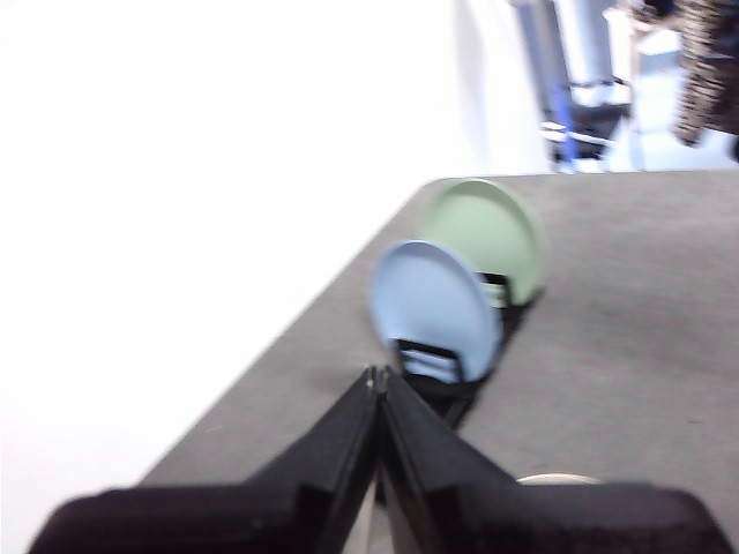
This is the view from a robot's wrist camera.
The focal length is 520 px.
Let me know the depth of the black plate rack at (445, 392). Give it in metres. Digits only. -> 0.674
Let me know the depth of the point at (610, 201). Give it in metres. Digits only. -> 0.910
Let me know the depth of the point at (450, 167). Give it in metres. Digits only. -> 1.345
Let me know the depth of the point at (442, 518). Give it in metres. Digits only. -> 0.064
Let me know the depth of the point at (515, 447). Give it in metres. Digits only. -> 0.602
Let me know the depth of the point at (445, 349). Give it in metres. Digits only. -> 0.659
